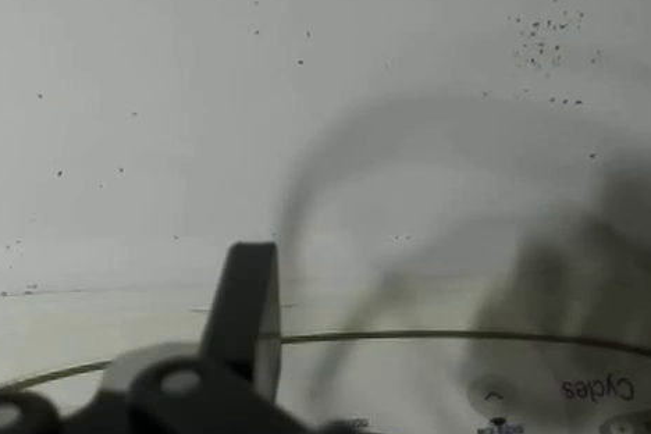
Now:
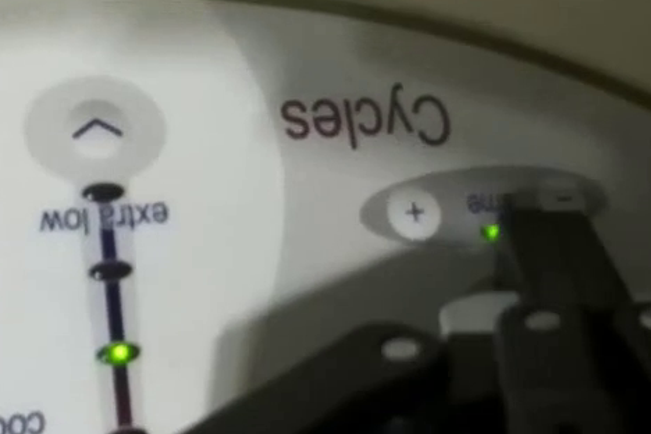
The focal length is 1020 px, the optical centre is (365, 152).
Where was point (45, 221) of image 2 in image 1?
[479, 433]
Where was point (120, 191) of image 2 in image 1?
[504, 421]
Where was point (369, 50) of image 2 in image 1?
[597, 359]
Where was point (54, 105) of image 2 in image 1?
[477, 386]
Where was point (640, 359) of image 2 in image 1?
on the gripper
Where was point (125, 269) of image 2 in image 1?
out of view
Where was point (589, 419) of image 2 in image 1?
on the gripper
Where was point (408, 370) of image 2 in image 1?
on the gripper
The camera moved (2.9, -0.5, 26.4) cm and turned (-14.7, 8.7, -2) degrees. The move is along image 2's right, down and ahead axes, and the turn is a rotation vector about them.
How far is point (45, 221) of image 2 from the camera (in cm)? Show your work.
In image 1: (479, 433)
Lens distortion: small
With the camera's turn undone = (479, 433) rotated by (14.7, -8.7, 2) degrees = (317, 164)
Shift in x = 317 - 45 = 272 px
Pixels from centre = 317 - 365 = -48 px
Depth = (focal length · move right - pixels from centre · move ahead) / shift = (1020 · 2.9 - (-48) · 26.4) / 272 = (2958 - (-1267.2)) / 272 = 4225.2 / 272 = 15.5 cm
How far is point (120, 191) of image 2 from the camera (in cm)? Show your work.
In image 1: (504, 421)
Lens distortion: small
With the camera's turn undone = (504, 421) rotated by (14.7, -8.7, 2) degrees = (341, 154)
Shift in x = 341 - 120 = 221 px
Pixels from centre = 341 - 365 = -24 px
Depth = (focal length · move right - pixels from centre · move ahead) / shift = (1020 · 2.9 - (-24) · 26.4) / 221 = (2958 - (-633.6)) / 221 = 3591.6 / 221 = 16.3 cm
